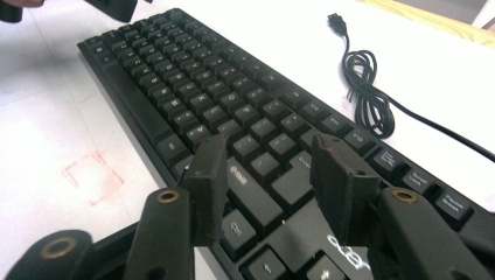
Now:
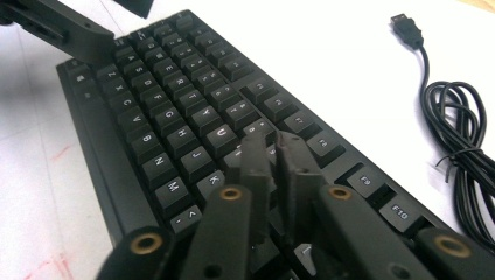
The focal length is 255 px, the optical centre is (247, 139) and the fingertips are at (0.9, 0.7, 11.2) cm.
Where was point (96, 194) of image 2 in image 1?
[117, 120]
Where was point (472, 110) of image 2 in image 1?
[372, 68]
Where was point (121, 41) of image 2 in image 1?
[128, 27]
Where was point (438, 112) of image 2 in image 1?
[350, 68]
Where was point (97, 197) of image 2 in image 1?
[118, 121]
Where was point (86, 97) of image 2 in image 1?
[106, 60]
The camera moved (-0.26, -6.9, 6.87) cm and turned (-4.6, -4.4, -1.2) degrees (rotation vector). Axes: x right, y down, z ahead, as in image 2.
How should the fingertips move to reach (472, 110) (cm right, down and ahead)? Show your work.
Match in image 1: (372, 68)
Lens distortion: small
With the camera's turn undone = (372, 68) rotated by (4.6, 4.4, 1.2) degrees = (403, 45)
Parallax in x = 403 − 472 = -69 px
Pixels from centre = 403 − 247 = 156 px
Depth = (focal length × move right − pixels from centre × move ahead) / parallax = (255 × (-0.26) − 156 × 6.87) / (-69) = (-66.3 − 1071.72) / (-69) = -1138.02 / (-69) = 16.5 cm
Right of the camera = (x − centre x) × depth / focal length = (472 − 247) × 16.5 / 255 = 14.6 cm
Down from the camera = (y − centre y) × depth / focal length = (110 − 139) × 16.5 / 255 = -1.9 cm
Offset = (right, down, depth) − fingertips = (14.6, -1.9, 16.5) − (0.9, 0.7, 11.2) = (13.7, -2.6, 5.3) cm
Between the fingers? no
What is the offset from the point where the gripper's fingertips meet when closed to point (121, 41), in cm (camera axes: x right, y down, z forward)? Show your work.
Match in image 1: (128, 27)
Lens distortion: small
With the camera's turn undone = (128, 27) rotated by (4.6, 4.4, 1.2) degrees = (150, 3)
Parallax in y = 3 − 41 = -38 px
Pixels from centre = 3 − 139 = -136 px
Depth = (focal length × move down − pixels from centre × move ahead) / parallax = (255 × (-6.9) − (-136) × 6.87) / (-38) = (-1759.5 − (-934.32)) / (-38) = -825.18 / (-38) = 21.7 cm
Right of the camera ≈ -10.8 cm
Down from the camera ≈ -8.5 cm
Offset = (right, down, depth) − fingertips = (-10.8, -8.5, 21.7) − (0.9, 0.7, 11.2) = (-11.7, -9.2, 10.5) cm
Between the fingers? no
